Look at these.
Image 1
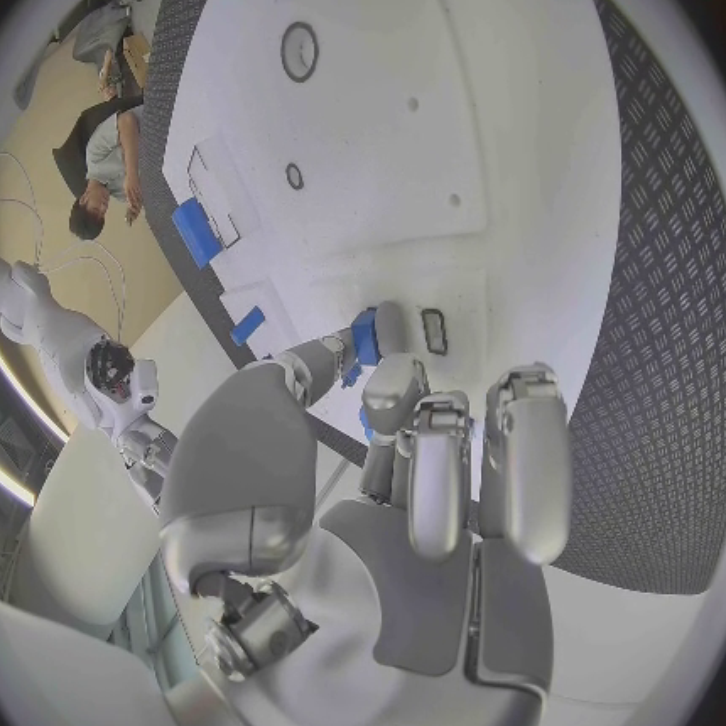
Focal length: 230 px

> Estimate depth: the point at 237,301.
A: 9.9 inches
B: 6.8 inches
A
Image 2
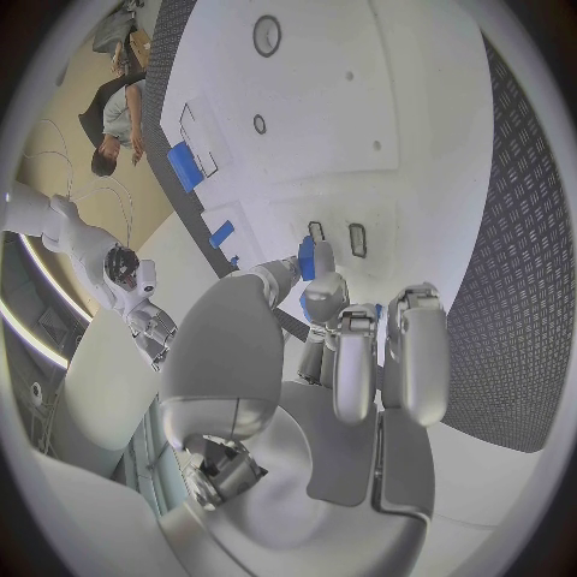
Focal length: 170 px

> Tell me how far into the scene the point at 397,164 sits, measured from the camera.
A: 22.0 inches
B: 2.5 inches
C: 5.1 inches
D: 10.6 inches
B
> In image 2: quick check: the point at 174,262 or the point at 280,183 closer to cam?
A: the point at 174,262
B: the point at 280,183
B
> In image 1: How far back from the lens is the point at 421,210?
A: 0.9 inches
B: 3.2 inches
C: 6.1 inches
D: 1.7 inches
B
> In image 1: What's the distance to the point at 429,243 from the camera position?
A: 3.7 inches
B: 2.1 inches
A
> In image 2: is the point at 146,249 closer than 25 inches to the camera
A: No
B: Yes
A
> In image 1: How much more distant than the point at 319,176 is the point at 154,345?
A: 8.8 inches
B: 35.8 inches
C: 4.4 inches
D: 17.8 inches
B
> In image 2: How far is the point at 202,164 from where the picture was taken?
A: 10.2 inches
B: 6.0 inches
B
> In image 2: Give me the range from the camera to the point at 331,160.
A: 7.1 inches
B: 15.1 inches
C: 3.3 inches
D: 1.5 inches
C
